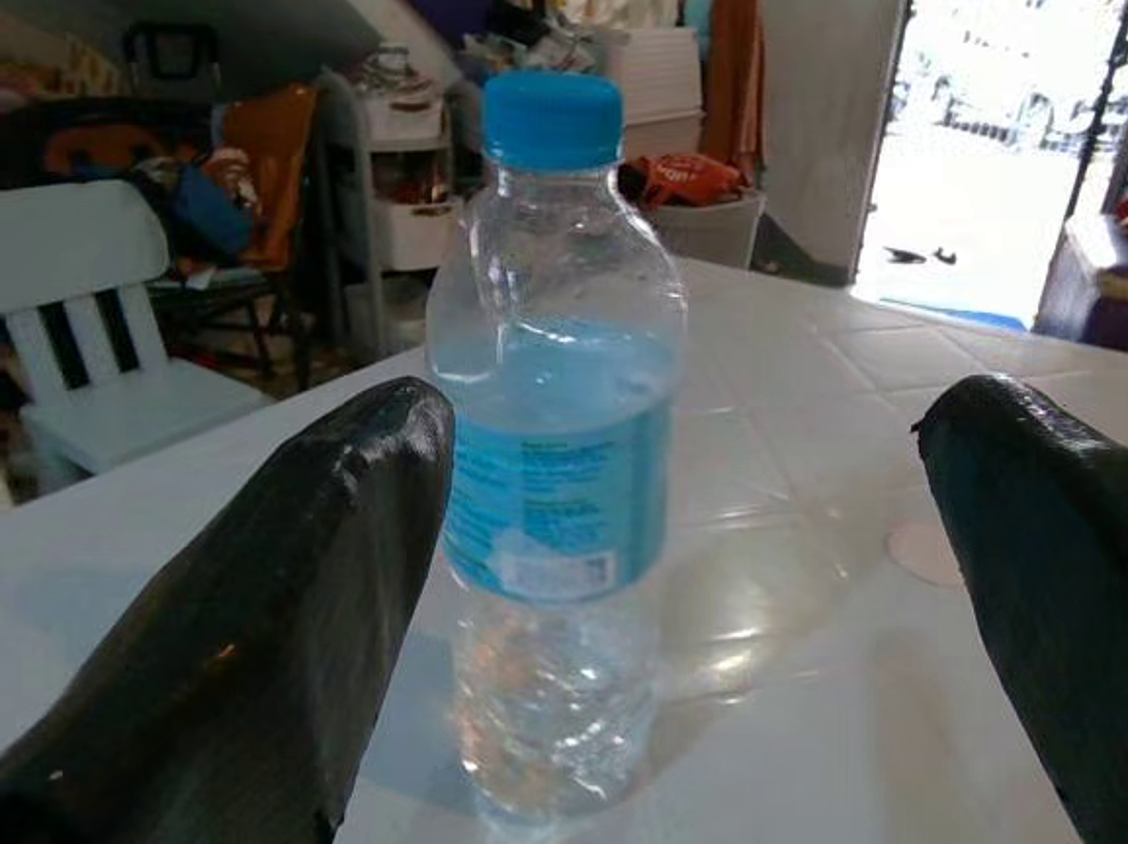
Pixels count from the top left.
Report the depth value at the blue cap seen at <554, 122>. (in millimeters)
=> It's 168 millimeters away.
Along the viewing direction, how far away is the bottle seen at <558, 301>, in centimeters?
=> Roughly 17.1 centimeters.
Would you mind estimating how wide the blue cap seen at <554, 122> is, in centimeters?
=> About 3.0 centimeters across.
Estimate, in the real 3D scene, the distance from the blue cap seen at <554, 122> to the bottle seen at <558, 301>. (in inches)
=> They're about 1.5 inches apart.
